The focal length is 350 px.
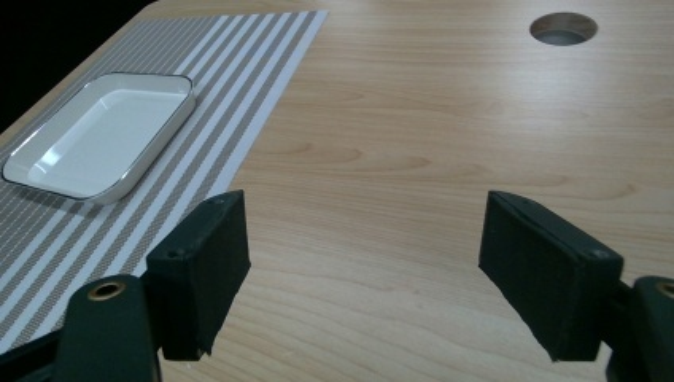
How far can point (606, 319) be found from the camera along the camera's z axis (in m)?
0.066

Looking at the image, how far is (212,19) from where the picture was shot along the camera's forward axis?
17.41 inches

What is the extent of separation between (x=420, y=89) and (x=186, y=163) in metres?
0.205

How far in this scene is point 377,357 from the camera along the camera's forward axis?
0.176 m

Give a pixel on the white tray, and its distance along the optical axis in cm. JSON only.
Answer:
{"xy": [99, 136], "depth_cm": 34.4}

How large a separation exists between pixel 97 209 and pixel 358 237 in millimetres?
221

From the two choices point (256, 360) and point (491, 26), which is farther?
point (491, 26)

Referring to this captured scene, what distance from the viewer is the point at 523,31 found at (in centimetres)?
30.0

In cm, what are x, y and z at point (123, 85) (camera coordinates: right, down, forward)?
(-23.9, -11.8, 38.5)

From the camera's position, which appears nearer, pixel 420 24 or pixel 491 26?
pixel 491 26

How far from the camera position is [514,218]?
0.274 ft

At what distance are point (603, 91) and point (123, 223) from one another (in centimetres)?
36.9

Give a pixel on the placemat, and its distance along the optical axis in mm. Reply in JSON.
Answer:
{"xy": [239, 72], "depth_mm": 356}

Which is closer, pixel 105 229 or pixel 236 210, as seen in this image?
pixel 236 210

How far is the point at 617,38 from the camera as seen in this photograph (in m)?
0.271

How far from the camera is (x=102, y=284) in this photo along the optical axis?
66 mm

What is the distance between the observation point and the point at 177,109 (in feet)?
1.032

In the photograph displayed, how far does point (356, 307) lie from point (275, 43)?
29.9 centimetres

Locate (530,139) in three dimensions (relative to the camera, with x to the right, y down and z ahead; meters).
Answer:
(0.131, -0.035, 0.233)
